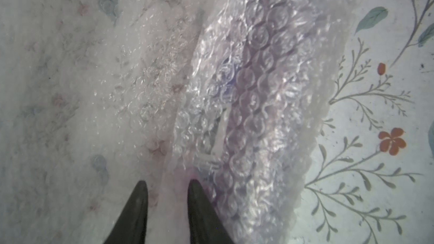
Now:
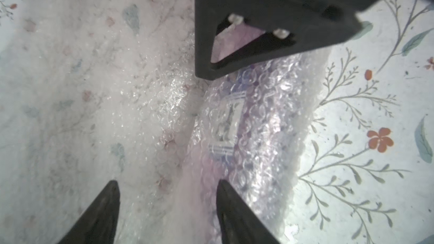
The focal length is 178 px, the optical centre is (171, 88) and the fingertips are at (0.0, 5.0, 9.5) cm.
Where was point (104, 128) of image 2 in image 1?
[77, 136]
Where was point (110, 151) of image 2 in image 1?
[84, 163]
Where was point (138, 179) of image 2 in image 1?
[118, 194]
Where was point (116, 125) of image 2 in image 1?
[90, 132]
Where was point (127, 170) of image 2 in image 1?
[106, 184]
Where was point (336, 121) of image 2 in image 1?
[346, 122]
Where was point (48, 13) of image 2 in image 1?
out of view
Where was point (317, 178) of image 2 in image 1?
[324, 186]
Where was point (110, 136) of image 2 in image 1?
[84, 146]
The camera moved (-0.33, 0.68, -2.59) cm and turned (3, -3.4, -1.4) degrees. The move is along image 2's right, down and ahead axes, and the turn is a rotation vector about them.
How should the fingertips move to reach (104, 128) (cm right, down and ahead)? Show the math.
Same point in image 1: (77, 136)
Lens distortion: small
Without the rotation = (77, 136) rotated by (-3, 3.4, 1.4) degrees = (88, 142)
Shift in x = 88 - 104 = -16 px
Pixels from centre = 88 - 171 = -83 px
Depth = (focal length * move right - pixels from centre * move ahead) / shift = (178 * (-0.33) - (-83) * (-2.59)) / (-16) = (-58.74 - 214.97) / (-16) = -273.71 / (-16) = 17.1 cm
Right of the camera ~ -6.4 cm
Down from the camera ~ 3.6 cm
From the fingertips = (right, down, depth) - fingertips = (-6.4, 3.6, 17.1) - (0.0, 5.0, 9.5) = (-6.4, -1.4, 7.6) cm
Between the fingers? no
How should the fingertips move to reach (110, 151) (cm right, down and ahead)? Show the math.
Same point in image 1: (84, 163)
Lens distortion: small
Without the rotation = (84, 163) rotated by (-3, 3.4, 1.4) degrees = (93, 170)
Shift in y = 170 - 151 = 19 px
Pixels from centre = 170 - 88 = 82 px
Depth = (focal length * move down - pixels from centre * move ahead) / shift = (178 * 0.68 - 82 * (-2.59)) / 19 = (121.04 - (-212.38)) / 19 = 333.42 / 19 = 17.5 cm
Right of the camera ~ -6.0 cm
Down from the camera ~ 5.8 cm
From the fingertips = (right, down, depth) - fingertips = (-6.0, 5.8, 17.5) - (0.0, 5.0, 9.5) = (-6.0, 0.8, 8.0) cm
Between the fingers? no
